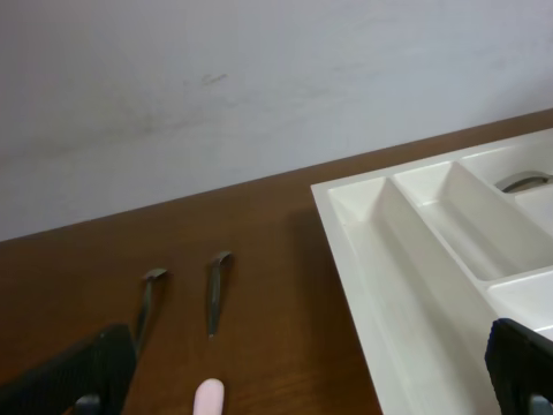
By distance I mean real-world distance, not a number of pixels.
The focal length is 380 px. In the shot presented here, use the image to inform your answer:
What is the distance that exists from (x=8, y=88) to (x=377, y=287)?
0.55 m

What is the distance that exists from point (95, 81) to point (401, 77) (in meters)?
0.45

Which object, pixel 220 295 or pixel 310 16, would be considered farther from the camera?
pixel 310 16

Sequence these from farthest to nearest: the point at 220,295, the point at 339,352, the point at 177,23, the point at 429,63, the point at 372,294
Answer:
the point at 429,63, the point at 177,23, the point at 220,295, the point at 372,294, the point at 339,352

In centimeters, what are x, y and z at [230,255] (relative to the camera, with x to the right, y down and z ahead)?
(-5.2, 5.6, 44.8)

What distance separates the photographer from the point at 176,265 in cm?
45.9

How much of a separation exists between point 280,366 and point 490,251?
231mm

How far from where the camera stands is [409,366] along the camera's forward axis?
274 mm

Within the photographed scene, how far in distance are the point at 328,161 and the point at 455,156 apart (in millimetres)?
231

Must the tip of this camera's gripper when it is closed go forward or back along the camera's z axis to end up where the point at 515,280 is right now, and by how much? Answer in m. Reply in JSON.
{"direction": "forward", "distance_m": 0.153}

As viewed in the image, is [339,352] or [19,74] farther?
[19,74]

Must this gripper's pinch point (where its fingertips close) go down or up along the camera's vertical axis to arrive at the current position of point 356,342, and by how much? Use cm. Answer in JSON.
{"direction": "down", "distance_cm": 7.5}

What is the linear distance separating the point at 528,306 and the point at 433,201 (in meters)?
0.21

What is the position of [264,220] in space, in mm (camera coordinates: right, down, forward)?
(-15, 18, 501)

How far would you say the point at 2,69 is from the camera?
535 millimetres

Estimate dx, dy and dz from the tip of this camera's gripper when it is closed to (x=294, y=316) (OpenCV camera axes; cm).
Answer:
(0.8, 6.5, 24.5)

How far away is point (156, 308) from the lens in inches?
15.61

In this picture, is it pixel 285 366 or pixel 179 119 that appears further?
pixel 179 119

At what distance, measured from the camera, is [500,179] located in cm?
43.0

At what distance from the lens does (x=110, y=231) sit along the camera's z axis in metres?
0.58

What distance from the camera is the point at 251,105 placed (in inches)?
22.92

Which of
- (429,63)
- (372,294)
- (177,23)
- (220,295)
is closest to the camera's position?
(372,294)

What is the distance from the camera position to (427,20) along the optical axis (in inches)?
21.43

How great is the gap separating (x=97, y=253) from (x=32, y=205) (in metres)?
0.17

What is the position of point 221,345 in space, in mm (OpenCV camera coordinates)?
(-47, 120, 332)

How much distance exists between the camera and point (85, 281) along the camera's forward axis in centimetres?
47.5

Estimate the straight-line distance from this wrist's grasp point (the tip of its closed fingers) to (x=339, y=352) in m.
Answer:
0.22
